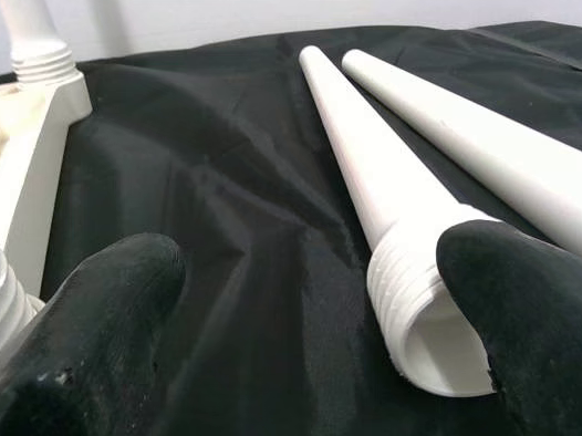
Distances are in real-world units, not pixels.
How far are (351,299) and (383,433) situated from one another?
56 millimetres

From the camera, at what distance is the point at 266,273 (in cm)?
19.0

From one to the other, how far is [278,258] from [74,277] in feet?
0.421

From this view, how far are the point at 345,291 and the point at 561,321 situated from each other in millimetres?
111

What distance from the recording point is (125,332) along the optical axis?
6.9 cm

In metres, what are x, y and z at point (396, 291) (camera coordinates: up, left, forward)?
(-0.019, -0.027, 0.117)

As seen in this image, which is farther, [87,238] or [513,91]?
[513,91]

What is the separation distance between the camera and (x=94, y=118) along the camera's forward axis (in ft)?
1.253

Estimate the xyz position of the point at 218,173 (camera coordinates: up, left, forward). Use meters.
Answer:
(0.027, 0.045, 0.271)

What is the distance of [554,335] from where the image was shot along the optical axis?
67 millimetres

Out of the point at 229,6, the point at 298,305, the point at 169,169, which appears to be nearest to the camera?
the point at 298,305

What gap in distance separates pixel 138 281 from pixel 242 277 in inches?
4.49

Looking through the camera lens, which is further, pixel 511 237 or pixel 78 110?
pixel 78 110

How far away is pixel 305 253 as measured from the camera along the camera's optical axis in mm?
200

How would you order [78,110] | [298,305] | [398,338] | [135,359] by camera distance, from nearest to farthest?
[135,359], [398,338], [298,305], [78,110]

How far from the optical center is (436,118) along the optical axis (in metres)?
0.259

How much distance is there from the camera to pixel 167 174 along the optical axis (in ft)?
0.903

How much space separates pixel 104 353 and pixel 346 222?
0.163 metres

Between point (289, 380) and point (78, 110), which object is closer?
point (289, 380)

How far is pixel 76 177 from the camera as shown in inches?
11.14

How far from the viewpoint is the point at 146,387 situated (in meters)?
0.077

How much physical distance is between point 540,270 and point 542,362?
15mm

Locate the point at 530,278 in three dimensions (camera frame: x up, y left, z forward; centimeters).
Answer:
(-1.0, -3.9, 7.5)
